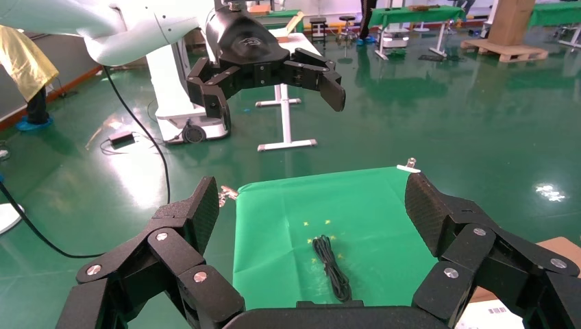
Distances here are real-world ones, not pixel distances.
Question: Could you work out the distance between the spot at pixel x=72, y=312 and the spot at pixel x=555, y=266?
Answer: 5.2 inches.

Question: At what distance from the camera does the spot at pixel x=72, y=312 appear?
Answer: 2.9 inches.

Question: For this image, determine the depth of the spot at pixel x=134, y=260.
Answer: 3.7 inches.

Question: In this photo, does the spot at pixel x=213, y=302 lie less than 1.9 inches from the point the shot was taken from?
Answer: No.

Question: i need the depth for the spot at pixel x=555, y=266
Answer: 3.4 inches.

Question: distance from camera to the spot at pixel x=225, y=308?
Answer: 2.9 inches.

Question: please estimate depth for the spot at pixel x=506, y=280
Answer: 3.7 inches.

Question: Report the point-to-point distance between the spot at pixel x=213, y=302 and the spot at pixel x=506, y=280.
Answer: 3.5 inches.

